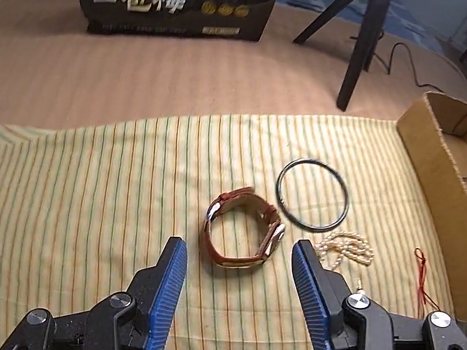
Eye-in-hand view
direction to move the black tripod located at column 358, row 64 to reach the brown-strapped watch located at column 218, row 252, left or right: left
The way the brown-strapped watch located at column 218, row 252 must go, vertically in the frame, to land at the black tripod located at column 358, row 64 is up.
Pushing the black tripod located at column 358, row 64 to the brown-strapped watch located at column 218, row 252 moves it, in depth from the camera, closer
